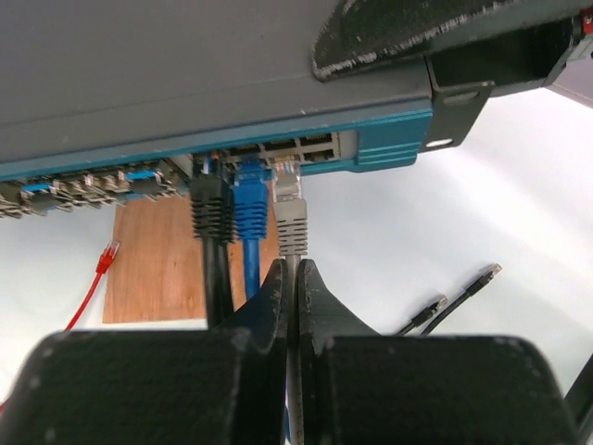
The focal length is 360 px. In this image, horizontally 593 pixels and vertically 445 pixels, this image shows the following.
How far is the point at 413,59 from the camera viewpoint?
4.75 inches

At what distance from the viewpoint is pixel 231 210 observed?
141 mm

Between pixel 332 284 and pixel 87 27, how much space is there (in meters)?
0.323

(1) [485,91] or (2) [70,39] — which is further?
(2) [70,39]

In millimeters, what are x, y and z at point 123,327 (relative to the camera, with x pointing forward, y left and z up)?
(430, 210, -122)

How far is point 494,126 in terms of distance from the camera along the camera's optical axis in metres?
0.427

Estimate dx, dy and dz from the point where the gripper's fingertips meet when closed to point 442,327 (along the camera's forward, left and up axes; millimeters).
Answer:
(225, -150, -89)

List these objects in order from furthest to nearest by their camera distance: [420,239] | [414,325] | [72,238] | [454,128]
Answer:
[72,238] → [420,239] → [414,325] → [454,128]

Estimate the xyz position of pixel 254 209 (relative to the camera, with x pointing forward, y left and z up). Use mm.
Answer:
(140, 17, 6)

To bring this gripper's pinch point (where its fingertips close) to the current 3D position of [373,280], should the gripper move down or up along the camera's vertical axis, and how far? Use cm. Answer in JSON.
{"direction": "down", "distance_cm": 4.3}

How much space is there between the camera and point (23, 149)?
13.5cm

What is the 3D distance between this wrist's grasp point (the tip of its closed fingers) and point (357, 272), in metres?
0.266

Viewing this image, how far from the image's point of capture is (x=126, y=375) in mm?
32

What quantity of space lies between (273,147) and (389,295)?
0.962 feet

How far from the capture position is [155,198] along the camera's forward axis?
15.6 cm

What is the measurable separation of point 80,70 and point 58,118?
2.1cm

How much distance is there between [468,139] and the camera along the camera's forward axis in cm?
42.8

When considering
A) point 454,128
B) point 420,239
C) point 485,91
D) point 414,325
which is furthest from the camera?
point 420,239

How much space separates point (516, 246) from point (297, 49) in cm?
35.6

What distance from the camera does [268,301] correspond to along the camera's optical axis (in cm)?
9.8

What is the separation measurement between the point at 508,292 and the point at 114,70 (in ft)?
1.291

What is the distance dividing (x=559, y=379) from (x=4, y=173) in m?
0.449

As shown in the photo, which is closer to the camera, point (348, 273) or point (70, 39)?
point (70, 39)

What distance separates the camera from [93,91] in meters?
0.137

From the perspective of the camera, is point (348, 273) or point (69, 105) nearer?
point (69, 105)

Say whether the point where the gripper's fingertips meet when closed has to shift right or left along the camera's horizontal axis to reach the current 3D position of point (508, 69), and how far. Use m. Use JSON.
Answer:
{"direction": "right", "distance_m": 0.083}

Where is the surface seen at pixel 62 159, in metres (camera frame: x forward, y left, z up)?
(0.133, 0.088, 0.024)
